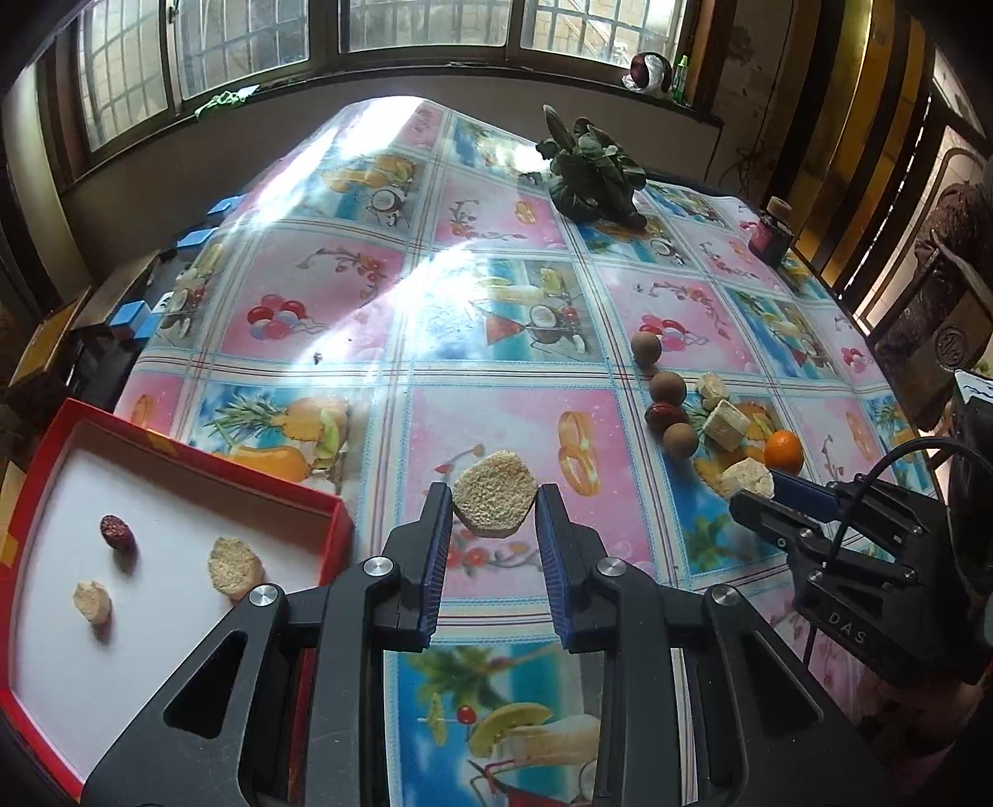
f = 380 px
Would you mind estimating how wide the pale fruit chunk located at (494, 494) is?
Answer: 2.6 cm
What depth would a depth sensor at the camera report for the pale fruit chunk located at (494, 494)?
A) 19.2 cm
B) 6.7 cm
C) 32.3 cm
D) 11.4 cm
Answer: D
